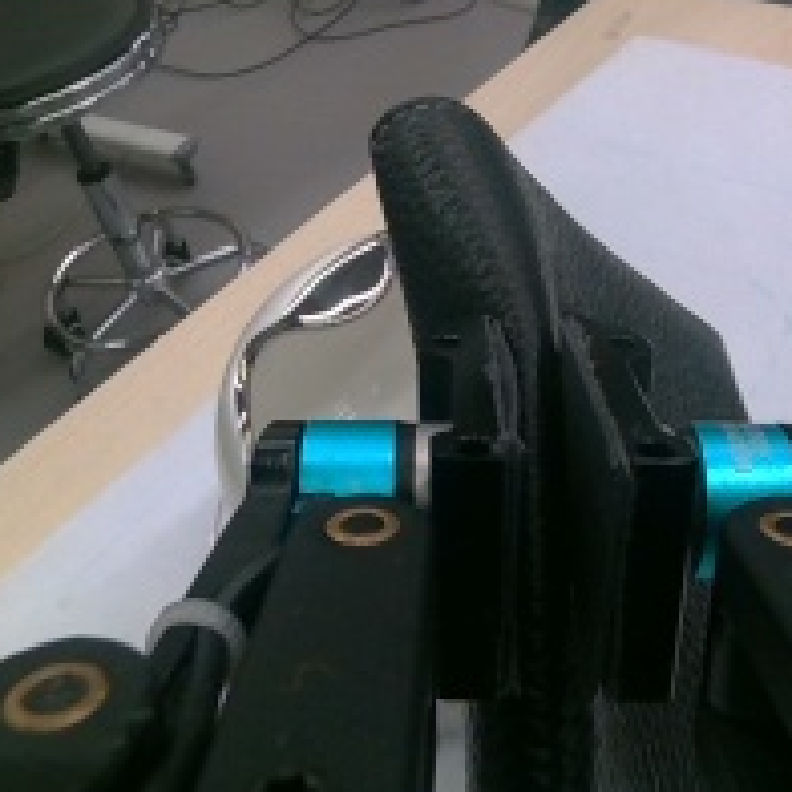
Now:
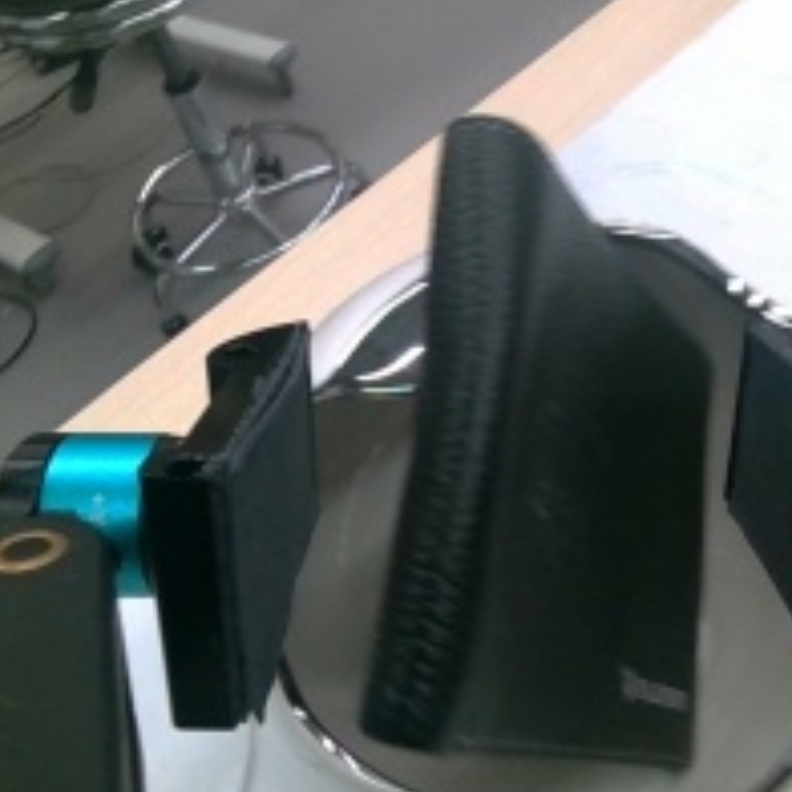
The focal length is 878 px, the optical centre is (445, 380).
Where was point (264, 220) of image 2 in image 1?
[175, 297]
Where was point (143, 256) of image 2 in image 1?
[57, 336]
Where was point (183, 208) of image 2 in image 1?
[95, 290]
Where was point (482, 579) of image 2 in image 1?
moved
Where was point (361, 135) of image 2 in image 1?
[262, 219]
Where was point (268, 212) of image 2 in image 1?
[178, 290]
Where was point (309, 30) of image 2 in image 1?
[208, 125]
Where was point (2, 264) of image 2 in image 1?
out of view
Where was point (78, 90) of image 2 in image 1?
out of view
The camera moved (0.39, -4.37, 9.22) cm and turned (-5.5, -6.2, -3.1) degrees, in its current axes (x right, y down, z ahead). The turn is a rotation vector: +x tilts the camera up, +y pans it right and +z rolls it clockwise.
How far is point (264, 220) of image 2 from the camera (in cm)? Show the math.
In image 1: (175, 297)
Lens distortion: small
Corrected for the turn = (175, 297) rotated by (5.5, 6.2, 3.1) degrees = (280, 202)
Parallax in y = 202 - 220 = -18 px
Pixels from centre = 202 - 380 = -178 px
Depth = (focal length · move down - pixels from centre · move ahead) / parallax = (878 · (-4.37) - (-178) · 9.22) / (-18) = (-3836.86 - (-1641.16)) / (-18) = -2195.7 / (-18) = 122.0 cm
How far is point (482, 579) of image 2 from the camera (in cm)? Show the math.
In image 1: it moved, so can't triangulate
Estimated depth ≈ 11.5 cm
